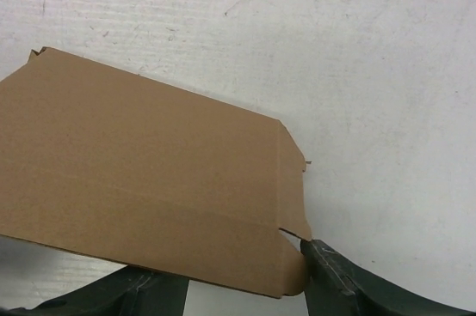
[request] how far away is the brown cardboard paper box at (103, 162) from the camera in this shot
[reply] 13.8 cm
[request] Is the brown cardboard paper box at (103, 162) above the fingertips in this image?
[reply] Yes
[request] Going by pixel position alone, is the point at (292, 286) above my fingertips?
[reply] No
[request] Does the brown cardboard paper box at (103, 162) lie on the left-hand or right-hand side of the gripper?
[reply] Left
